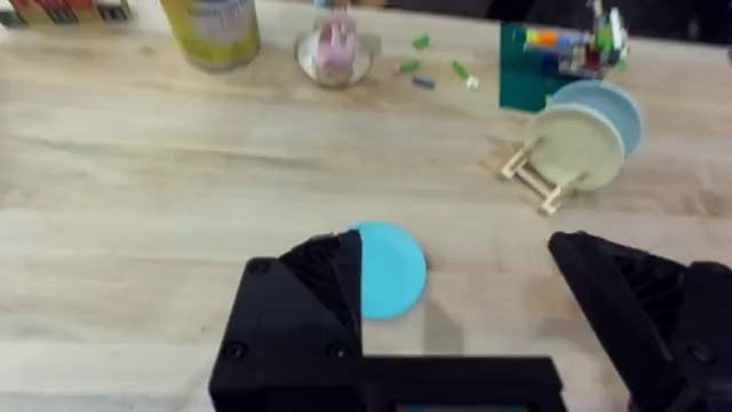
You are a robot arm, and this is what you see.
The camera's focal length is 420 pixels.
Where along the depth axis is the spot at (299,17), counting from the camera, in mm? 615 mm.
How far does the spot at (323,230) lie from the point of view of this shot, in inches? 19.4 in.
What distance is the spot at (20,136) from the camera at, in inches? 19.4 in.
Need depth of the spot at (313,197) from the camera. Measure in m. 0.508 m.
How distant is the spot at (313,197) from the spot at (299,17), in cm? 29.1 cm.
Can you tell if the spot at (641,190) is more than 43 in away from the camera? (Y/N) N.
